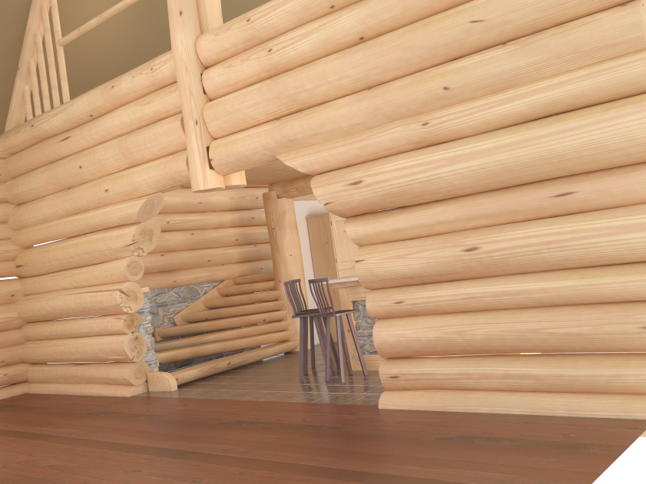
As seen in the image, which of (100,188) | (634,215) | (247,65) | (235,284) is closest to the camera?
(634,215)

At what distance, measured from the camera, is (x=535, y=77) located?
564 cm

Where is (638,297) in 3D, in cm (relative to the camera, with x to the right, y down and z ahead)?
(244, 43, 519)

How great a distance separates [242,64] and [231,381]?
448 centimetres

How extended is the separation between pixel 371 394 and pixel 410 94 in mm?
3269

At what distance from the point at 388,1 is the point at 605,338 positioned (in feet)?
12.1

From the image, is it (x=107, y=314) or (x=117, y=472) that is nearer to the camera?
(x=117, y=472)

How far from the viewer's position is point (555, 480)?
4127mm

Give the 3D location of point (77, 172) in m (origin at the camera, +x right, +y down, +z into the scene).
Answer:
(-3.68, -1.03, 10.32)

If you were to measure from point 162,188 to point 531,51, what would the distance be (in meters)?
5.30

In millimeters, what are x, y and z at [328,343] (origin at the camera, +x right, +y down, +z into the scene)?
(69, 1296, 8701)

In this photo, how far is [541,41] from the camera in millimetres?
5526

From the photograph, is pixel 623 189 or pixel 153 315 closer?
pixel 623 189

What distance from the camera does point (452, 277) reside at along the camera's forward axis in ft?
20.6

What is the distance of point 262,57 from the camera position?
769 cm

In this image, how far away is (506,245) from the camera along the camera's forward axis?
19.0 ft

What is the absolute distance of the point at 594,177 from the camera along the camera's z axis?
542 cm

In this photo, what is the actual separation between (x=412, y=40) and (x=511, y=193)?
5.63ft

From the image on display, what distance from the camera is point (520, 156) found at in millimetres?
5631

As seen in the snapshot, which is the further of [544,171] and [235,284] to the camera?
[235,284]

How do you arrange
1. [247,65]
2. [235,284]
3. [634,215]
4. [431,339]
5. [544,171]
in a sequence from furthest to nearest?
[235,284] > [247,65] > [431,339] > [544,171] > [634,215]

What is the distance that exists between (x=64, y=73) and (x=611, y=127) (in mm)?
8555

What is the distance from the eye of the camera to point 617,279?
5251 millimetres
